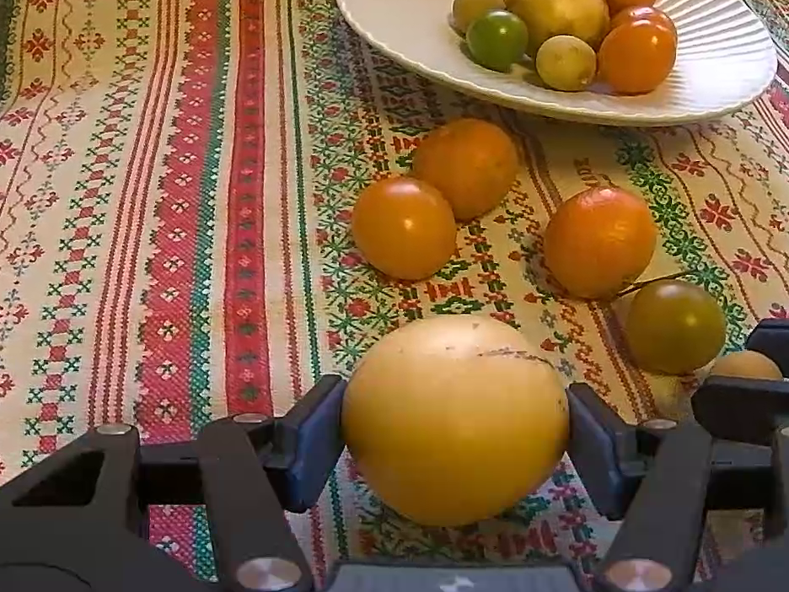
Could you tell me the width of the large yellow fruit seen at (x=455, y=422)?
48mm
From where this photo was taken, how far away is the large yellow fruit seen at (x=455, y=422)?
122mm
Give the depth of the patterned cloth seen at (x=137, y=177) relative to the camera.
240mm
